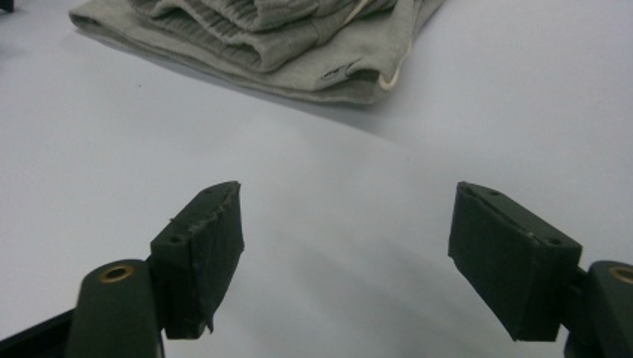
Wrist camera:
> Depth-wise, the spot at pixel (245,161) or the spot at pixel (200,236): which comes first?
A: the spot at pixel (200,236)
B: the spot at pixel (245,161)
A
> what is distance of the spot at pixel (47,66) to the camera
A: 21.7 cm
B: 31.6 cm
A
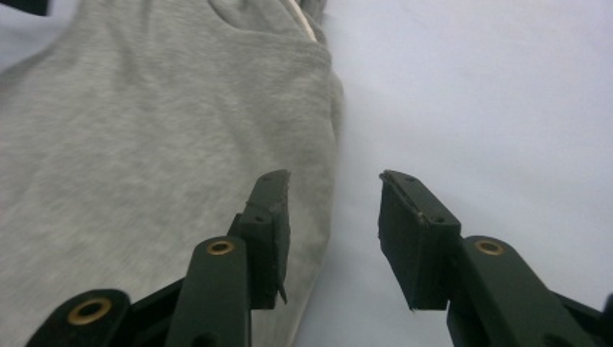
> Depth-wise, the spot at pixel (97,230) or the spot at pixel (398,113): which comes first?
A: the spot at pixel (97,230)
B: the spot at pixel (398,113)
A
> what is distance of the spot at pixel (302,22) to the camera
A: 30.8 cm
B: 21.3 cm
B
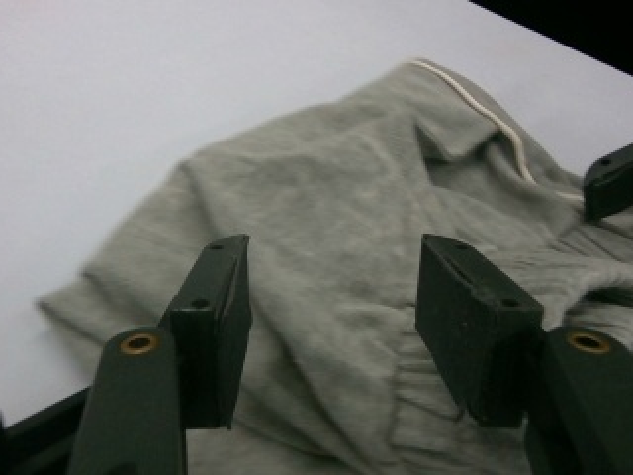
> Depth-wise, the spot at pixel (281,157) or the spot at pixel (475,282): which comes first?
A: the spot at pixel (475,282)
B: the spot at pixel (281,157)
A
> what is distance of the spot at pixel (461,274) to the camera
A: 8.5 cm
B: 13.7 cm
A
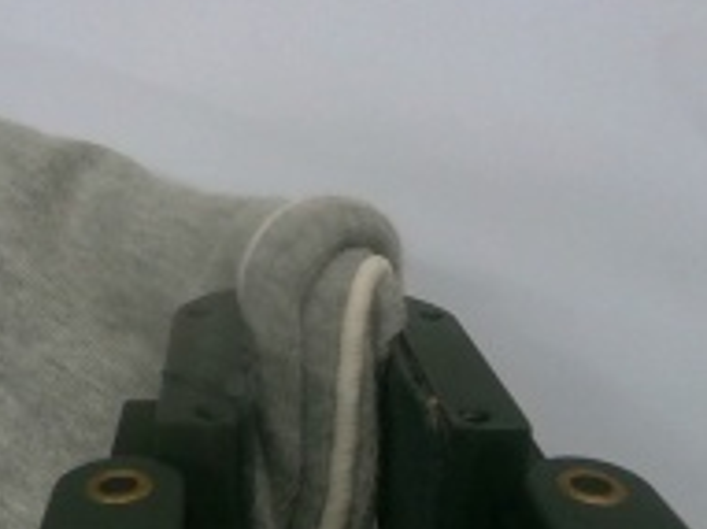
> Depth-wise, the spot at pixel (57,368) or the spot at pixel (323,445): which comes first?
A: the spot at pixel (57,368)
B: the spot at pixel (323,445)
B
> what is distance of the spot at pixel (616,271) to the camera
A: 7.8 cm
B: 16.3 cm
B
